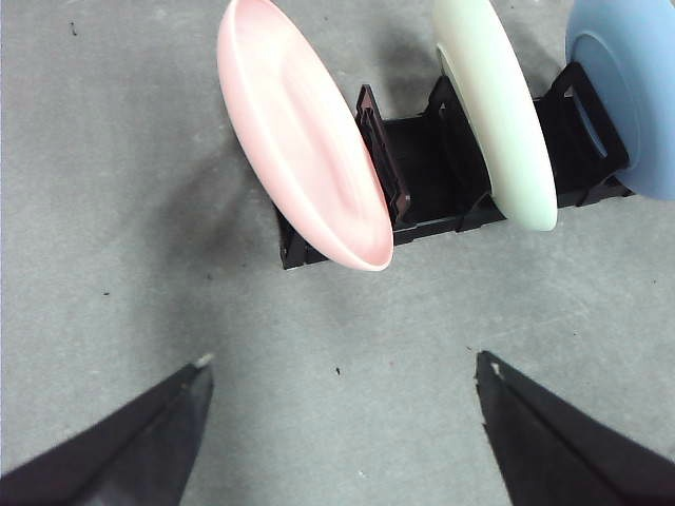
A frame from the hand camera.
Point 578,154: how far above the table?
Measured up from the table, point 578,154 is at 44 millimetres.
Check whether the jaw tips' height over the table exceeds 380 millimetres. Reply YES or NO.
NO
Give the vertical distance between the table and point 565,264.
Relative to the table, the height of point 565,264 is 0 millimetres.
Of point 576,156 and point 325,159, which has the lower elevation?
Of point 576,156 and point 325,159, point 576,156 is lower.
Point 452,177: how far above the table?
Relative to the table, the height of point 452,177 is 27 millimetres.
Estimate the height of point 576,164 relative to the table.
Relative to the table, the height of point 576,164 is 39 millimetres.
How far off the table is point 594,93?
Measured up from the table, point 594,93 is at 92 millimetres.
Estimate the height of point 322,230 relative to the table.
Relative to the table, the height of point 322,230 is 141 millimetres.
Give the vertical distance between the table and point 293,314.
Measured up from the table, point 293,314 is at 0 millimetres.
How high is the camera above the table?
The camera is 372 millimetres above the table.
